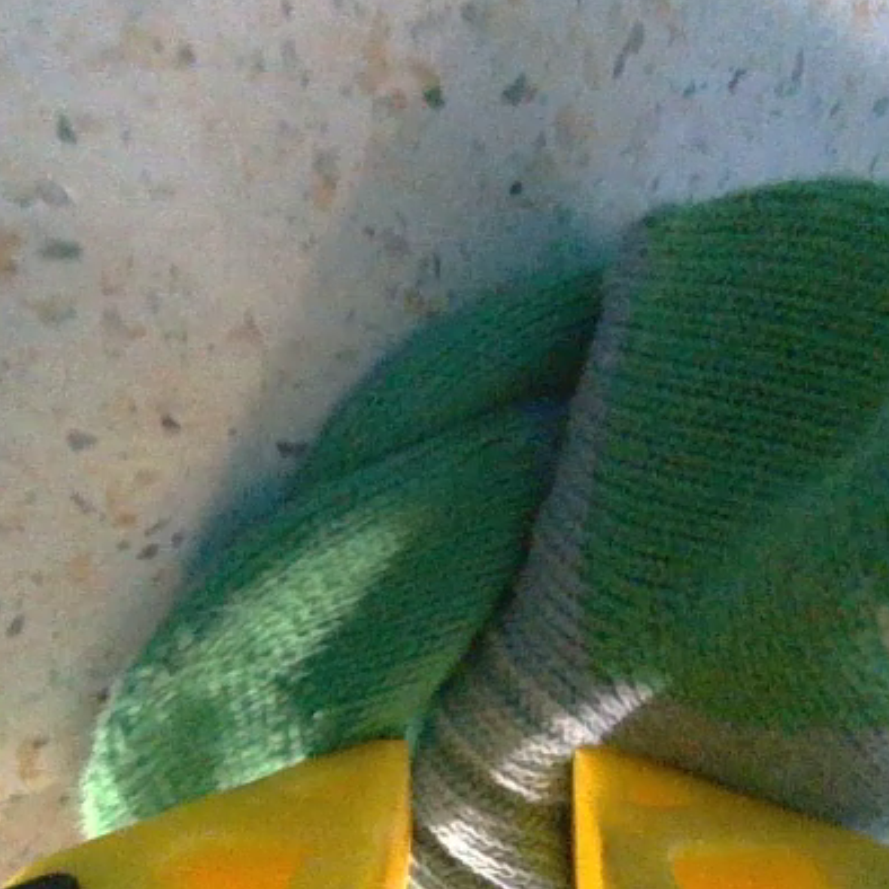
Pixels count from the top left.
### tool tip to the sock near column 829, row 581, in tool frame
Round it. Answer in a sentence.
Expressed in the hand's own frame, the displacement to the sock near column 829, row 581 is 3 centimeters to the right, 3 centimeters up and 1 centimeter back.

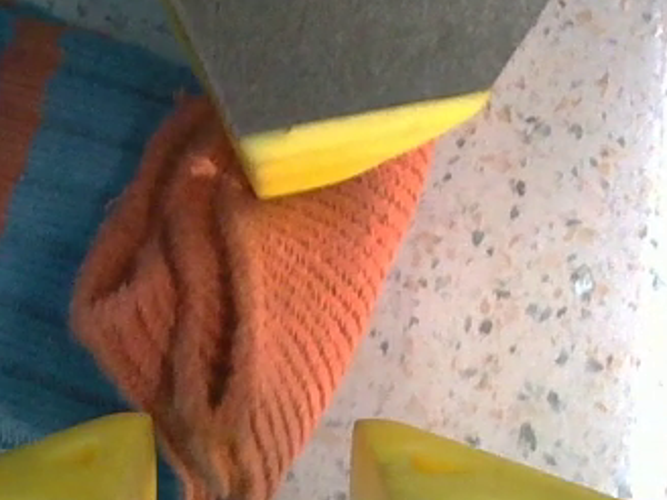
### tool tip to the sock near column 224, row 303, in tool frame
Round it. Answer in a sentence.
Expressed in the hand's own frame, the displacement to the sock near column 224, row 303 is 0 centimeters to the left, 0 centimeters up and 3 centimeters forward.

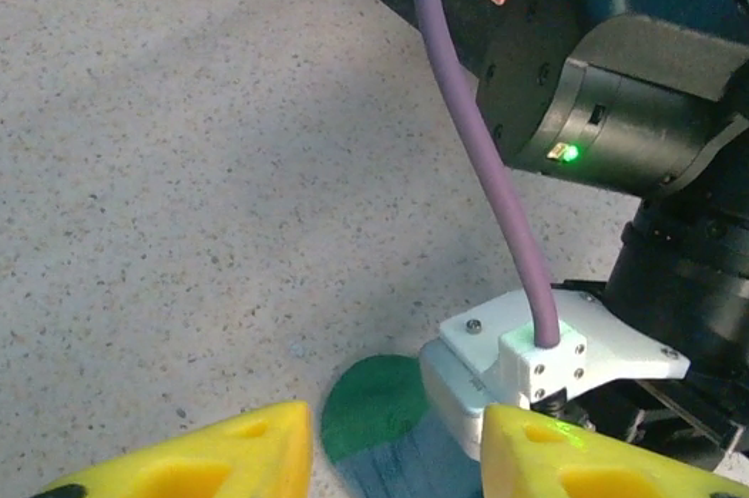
### tool tip to the sock, in tool frame
Round it. Answer in a sentence.
Expressed in the hand's own frame, the displacement to the sock is 1 centimeter to the right, 15 centimeters down and 12 centimeters forward.

